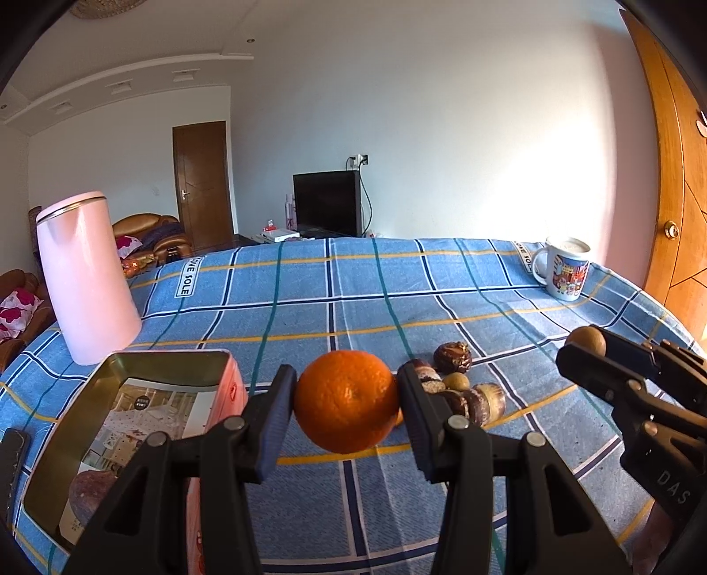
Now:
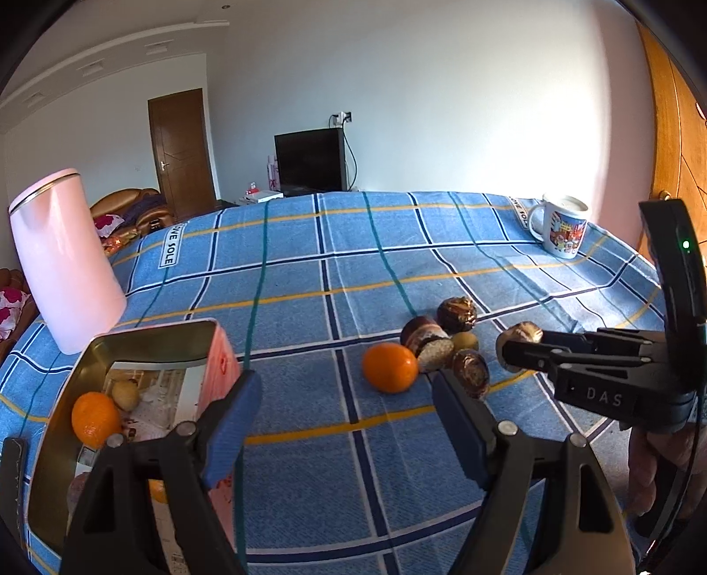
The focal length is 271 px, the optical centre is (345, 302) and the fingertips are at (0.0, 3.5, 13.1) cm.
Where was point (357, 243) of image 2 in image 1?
[364, 288]
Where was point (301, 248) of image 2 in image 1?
[310, 290]
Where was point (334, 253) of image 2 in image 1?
[341, 297]
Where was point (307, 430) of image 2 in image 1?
[301, 457]
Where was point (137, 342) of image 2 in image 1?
[152, 362]
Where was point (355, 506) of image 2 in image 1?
[338, 527]
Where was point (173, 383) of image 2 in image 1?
[183, 404]
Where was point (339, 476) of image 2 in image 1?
[326, 499]
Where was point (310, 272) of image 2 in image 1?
[318, 313]
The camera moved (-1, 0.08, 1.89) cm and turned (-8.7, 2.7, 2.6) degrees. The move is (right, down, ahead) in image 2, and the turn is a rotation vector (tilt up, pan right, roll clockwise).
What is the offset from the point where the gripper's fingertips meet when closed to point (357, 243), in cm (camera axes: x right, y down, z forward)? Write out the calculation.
Match in image 1: (364, 288)
Lens distortion: small
Without the rotation = (364, 288) rotated by (8.7, -2.7, -2.6) degrees = (350, 246)
Parallax in x = 350 − 357 = -7 px, too small to triangulate
Depth ≈ 36.6 cm
Right of the camera = (x − centre x) × depth / focal length = (357 − 345) × 36.6 / 271 = 1.6 cm
Down from the camera = (y − centre y) × depth / focal length = (243 − 302) × 36.6 / 271 = -8.0 cm
From the fingertips = (right, down, depth) − fingertips = (1.6, -8.0, 36.6) − (0.0, 3.5, 13.1) = (1.6, -11.5, 23.5) cm
Is that point where the fingertips would close? no
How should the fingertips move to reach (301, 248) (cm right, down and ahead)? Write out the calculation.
Match in image 1: (310, 290)
Lens distortion: small
Without the rotation = (310, 290) rotated by (8.7, -2.7, -2.6) degrees = (295, 250)
Parallax in x = 295 − 301 = -6 px, too small to triangulate
Depth ≈ 35.8 cm
Right of the camera ≈ -6.1 cm
Down from the camera ≈ -7.3 cm
From the fingertips = (right, down, depth) − fingertips = (-6.1, -7.3, 35.8) − (0.0, 3.5, 13.1) = (-6.1, -10.8, 22.7) cm
Is that point where the fingertips would close? no
